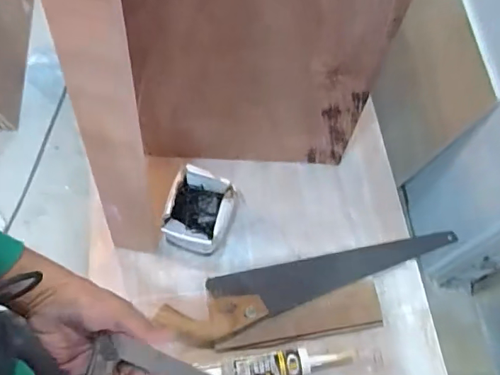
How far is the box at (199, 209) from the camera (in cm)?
85.0
